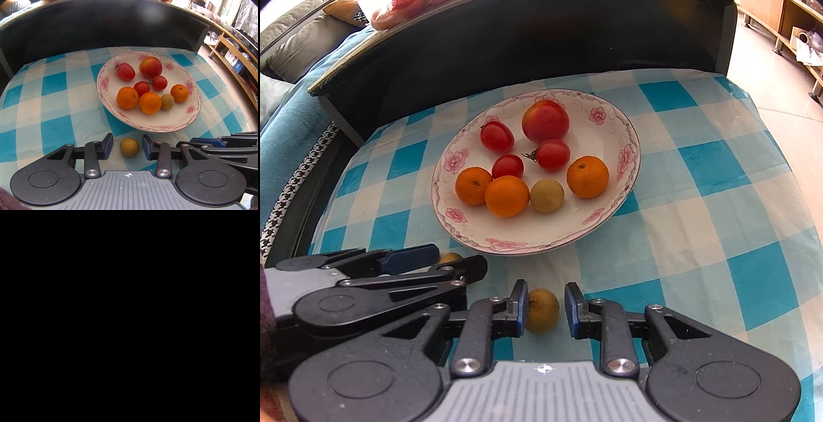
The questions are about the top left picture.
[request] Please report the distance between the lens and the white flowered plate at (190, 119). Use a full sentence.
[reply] In this image, the depth of the white flowered plate at (190, 119) is roughly 16.3 cm.
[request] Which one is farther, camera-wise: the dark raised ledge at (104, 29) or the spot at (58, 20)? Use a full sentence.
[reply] Measured from the camera, the farther of the dark raised ledge at (104, 29) and the spot at (58, 20) is the dark raised ledge at (104, 29).
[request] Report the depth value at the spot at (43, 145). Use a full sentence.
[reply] The spot at (43, 145) appears at a camera distance of 14.1 cm.
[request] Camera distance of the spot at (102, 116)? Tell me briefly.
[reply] The spot at (102, 116) sits 18.6 cm from the camera.
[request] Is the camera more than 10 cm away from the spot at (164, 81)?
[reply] yes
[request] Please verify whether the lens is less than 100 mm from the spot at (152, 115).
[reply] no
